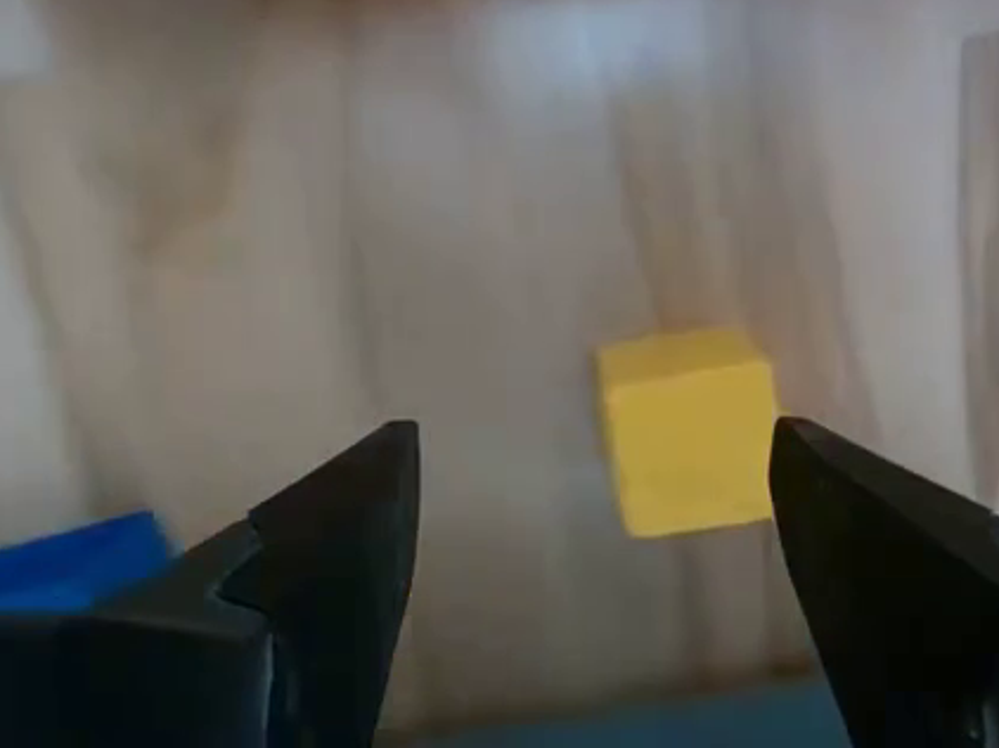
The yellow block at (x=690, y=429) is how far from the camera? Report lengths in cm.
13.3 cm
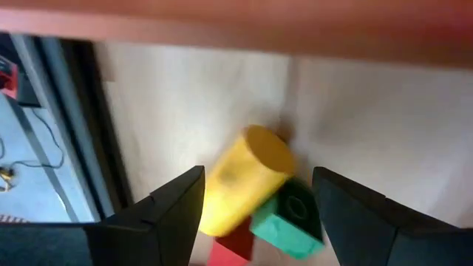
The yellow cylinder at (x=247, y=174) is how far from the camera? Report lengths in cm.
10.2 cm
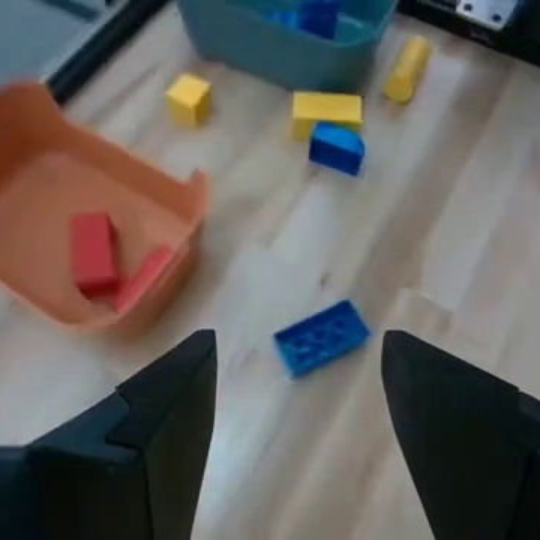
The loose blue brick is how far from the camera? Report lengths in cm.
35.7 cm
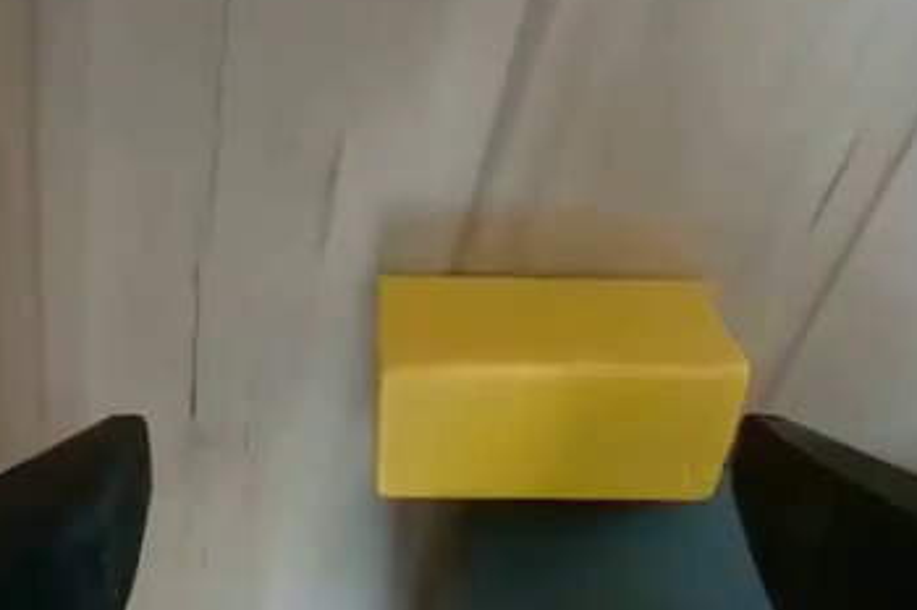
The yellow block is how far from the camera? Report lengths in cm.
13.7 cm
